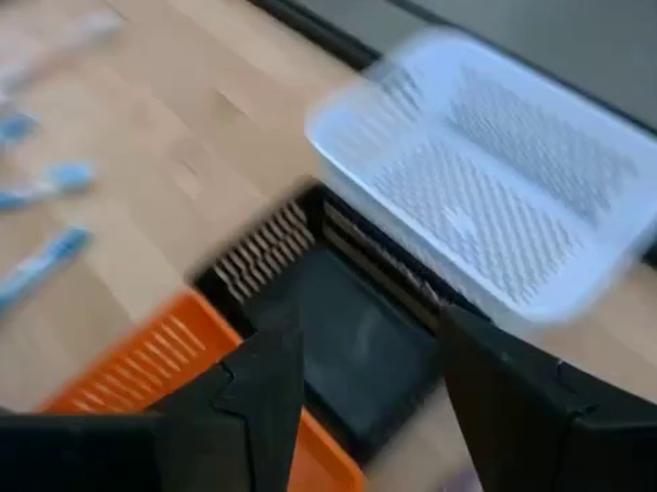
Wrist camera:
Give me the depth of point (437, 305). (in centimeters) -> About 27.4 centimeters.
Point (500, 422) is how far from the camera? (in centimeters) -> About 7.5 centimeters.
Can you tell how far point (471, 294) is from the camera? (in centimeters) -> About 24.4 centimeters.
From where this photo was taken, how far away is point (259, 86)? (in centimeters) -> About 43.1 centimeters.
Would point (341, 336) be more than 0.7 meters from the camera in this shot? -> No.
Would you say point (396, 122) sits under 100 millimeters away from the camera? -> No.
